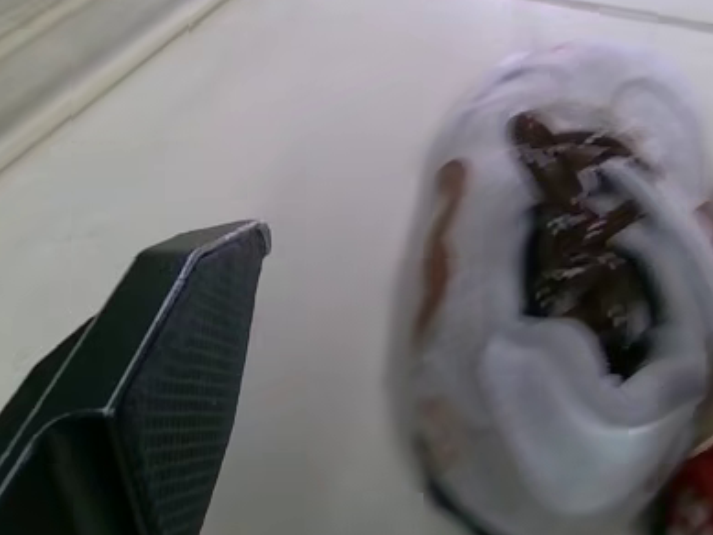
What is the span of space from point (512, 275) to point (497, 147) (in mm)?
29

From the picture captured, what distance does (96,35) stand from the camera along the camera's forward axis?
236mm

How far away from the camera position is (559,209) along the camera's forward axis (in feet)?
0.39

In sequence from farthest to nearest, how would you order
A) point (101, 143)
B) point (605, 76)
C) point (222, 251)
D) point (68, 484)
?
point (101, 143)
point (605, 76)
point (222, 251)
point (68, 484)

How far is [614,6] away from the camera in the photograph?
0.24 metres

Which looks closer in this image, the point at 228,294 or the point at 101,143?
the point at 228,294

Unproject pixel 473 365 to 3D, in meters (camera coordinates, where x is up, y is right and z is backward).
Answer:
(-0.015, 0.018, -0.108)

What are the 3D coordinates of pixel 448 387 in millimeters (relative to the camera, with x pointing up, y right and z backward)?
(-19, 14, -112)

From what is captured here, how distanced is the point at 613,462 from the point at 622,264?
32 millimetres

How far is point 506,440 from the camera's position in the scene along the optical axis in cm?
10.3

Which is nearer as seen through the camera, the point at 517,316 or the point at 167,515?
the point at 167,515

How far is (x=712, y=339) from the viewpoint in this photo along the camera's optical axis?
10.6 cm

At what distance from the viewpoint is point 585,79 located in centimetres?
14.9

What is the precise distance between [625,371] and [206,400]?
66 millimetres

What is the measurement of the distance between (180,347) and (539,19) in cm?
20.1

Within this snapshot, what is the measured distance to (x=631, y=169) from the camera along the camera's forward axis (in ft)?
0.42

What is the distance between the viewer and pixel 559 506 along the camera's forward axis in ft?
0.34

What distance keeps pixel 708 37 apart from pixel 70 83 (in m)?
0.20

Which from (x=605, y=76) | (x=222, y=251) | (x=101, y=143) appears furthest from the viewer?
(x=101, y=143)

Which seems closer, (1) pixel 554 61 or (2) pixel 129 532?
(2) pixel 129 532

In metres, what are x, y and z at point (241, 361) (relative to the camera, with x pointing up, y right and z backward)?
(-0.012, -0.015, -0.094)

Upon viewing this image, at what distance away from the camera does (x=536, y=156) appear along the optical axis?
0.13m

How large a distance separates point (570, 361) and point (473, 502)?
0.03 metres
